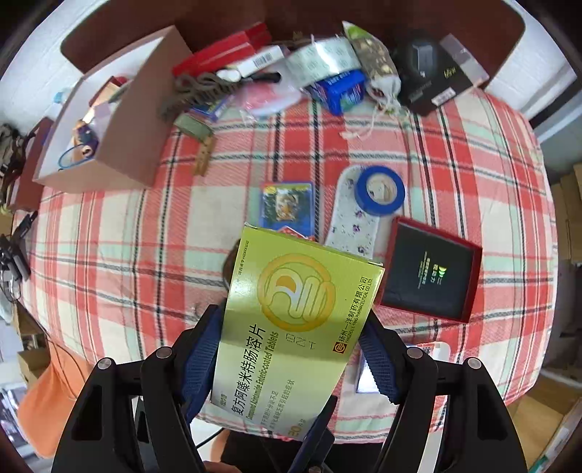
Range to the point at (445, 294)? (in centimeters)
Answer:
About 19.5 cm
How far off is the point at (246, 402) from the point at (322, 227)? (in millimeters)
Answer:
About 188 mm
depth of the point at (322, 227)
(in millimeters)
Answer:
About 247 mm
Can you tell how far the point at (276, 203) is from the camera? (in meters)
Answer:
About 0.252 m
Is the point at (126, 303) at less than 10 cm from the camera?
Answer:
No
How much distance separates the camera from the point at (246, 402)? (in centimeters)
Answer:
About 11.2 cm
